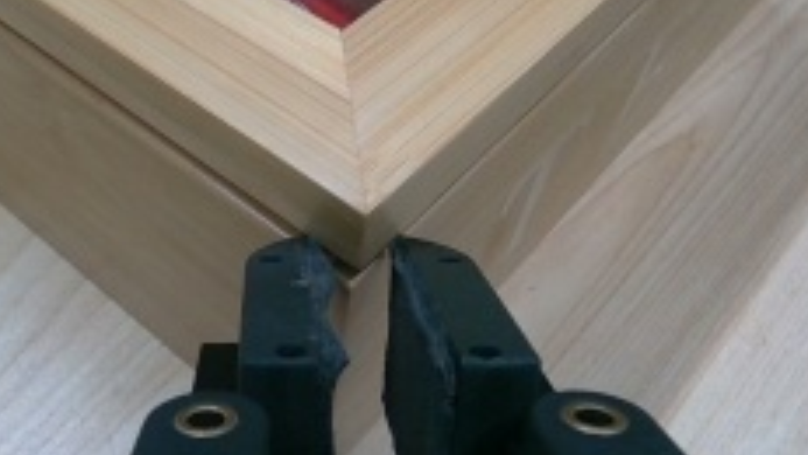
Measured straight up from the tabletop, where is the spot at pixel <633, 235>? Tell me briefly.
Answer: It's 0.0 centimetres up.
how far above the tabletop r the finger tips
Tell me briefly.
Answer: The drop is 6.2 centimetres.
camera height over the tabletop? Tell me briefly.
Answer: The camera is at 15.8 centimetres.
